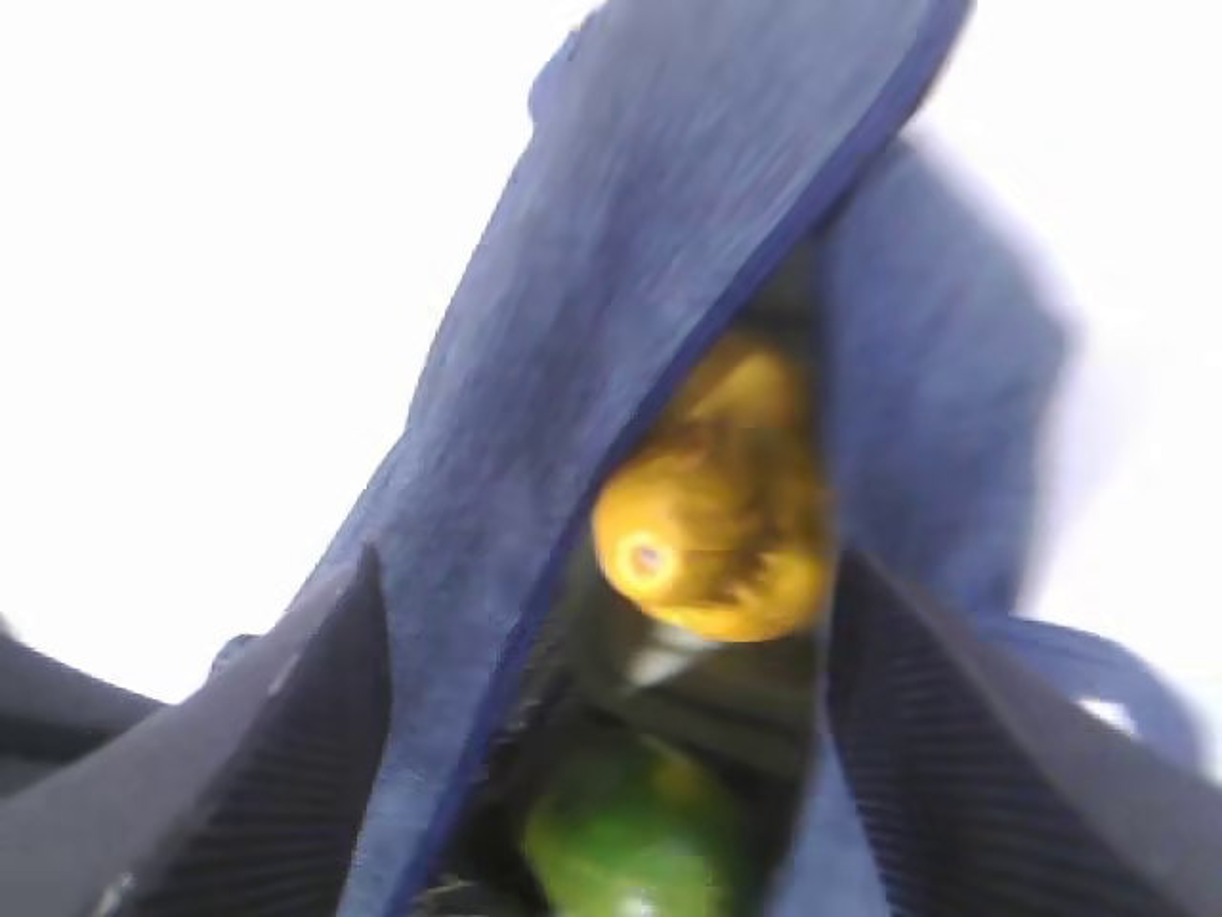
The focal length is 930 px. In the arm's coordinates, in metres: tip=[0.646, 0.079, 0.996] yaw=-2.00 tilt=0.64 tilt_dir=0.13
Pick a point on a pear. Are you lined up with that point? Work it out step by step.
Pear: pixel (716, 537)
Going straight down, the gripper lands at: (719, 586)
Error right in the picture ≈ 0.000 m
Error up in the picture ≈ 0.009 m
Picture right, in the arm's axes = (cos(yaw), sin(yaw)) = (cos(-2.00), sin(-2.00)) = (-0.416, -0.909)
Picture up, in the arm's axes = (-sin(yaw), cos(yaw)) = (0.909, -0.416)
Move = error right × picture right + error up × picture up = 0.000 × (-0.416, -0.909) + 0.009 × (0.909, -0.416) = (0.008, -0.004) m
New position = tip + move = (0.646, 0.079) + (0.008, -0.004) = (0.654, 0.075) m
Distance to move = √(0.008² + (-0.004)²) = 0.009 m
Lined up (within 0.02 m)? 0.009 < 0.02, so yes
